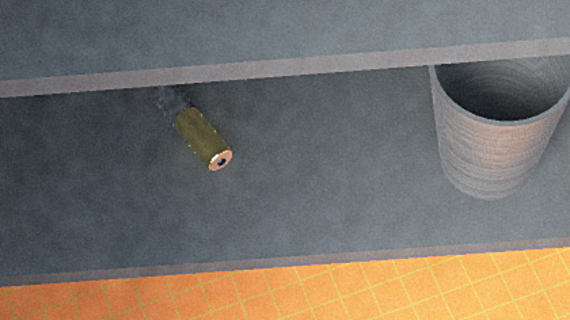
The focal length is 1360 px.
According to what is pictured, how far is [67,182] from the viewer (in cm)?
83.6

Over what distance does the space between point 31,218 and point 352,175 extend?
197 millimetres

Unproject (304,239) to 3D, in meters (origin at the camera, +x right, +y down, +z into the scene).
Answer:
(0.012, 0.047, 0.811)

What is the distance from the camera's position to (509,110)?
826 mm

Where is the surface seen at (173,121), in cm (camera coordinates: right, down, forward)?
(-6.9, -2.4, 83.9)

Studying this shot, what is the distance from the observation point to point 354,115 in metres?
0.85

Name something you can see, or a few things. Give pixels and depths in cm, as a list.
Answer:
- cup (498, 95): 81.9 cm
- battery (192, 126): 83.0 cm

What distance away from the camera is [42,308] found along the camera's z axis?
813mm

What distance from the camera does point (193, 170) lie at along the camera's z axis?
83.6 centimetres

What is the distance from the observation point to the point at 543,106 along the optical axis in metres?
0.79

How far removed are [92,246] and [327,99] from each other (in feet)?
0.57

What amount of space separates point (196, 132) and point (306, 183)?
7.4 cm

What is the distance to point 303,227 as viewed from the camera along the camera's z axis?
814mm

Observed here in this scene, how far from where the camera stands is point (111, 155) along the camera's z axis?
844 millimetres
